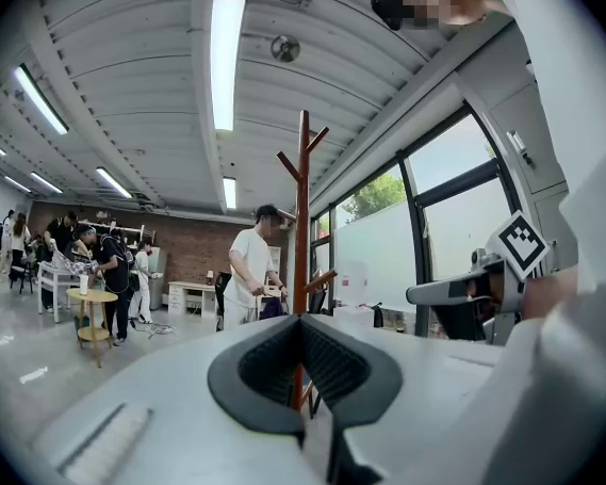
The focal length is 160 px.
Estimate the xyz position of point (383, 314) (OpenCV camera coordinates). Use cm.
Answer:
(103.4, 93.3, 183.5)

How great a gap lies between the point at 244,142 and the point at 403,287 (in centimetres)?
282.7

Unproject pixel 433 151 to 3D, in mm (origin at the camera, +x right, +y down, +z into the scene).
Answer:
(1445, -985, 1322)

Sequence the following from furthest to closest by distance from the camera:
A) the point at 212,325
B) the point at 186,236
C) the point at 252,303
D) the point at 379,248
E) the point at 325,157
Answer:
the point at 186,236, the point at 212,325, the point at 325,157, the point at 379,248, the point at 252,303

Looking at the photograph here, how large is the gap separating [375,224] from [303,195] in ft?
6.774

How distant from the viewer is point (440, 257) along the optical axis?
4.204 ft

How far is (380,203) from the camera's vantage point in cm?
213.4

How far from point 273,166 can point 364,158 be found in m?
1.529

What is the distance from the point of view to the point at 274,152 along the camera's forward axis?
89.05 inches

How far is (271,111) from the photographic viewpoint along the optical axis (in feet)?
5.012

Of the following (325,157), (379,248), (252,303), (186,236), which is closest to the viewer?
(252,303)

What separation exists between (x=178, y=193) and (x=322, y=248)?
12.509ft

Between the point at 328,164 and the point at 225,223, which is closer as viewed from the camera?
the point at 328,164

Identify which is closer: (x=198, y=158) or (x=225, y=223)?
(x=198, y=158)

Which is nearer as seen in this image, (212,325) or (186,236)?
(212,325)

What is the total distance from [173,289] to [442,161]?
557.6 cm

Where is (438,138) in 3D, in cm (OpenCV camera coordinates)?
(148.8, -113.1, 124.5)

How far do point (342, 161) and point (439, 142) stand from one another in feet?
4.385

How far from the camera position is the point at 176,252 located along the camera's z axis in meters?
3.766

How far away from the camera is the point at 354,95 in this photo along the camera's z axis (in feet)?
4.254

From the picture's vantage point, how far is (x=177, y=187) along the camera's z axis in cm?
298.2

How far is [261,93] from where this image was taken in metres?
1.281

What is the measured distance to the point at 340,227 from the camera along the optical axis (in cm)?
304.3
